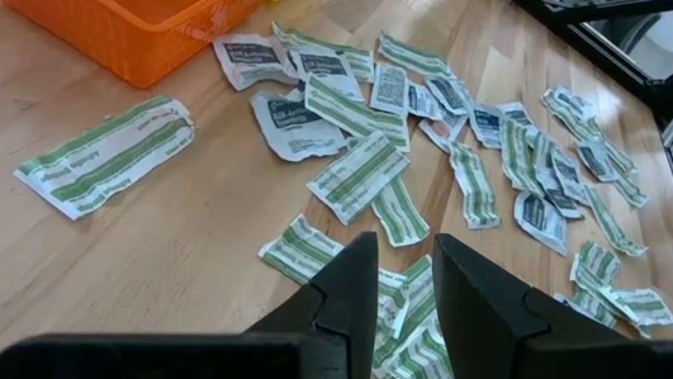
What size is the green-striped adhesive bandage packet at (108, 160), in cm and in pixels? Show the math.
Real size ≈ 8.3 cm
Opposite edges: (41, 196), (189, 117)
Size in pixels = √((189 − 41)² + (196 − 117)²) = 168 px
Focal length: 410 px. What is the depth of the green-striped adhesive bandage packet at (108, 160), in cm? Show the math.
Depth = focal length × real size / size in pixels = 410 × 8.3 / 168 = 20.3 cm
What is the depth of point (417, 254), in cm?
26.3
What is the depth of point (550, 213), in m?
0.36
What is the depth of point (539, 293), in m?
0.07
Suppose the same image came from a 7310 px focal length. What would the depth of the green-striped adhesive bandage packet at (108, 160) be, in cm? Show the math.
Depth = focal length × real size / size in pixels = 7310 × 8.3 / 168 = 361.1 cm
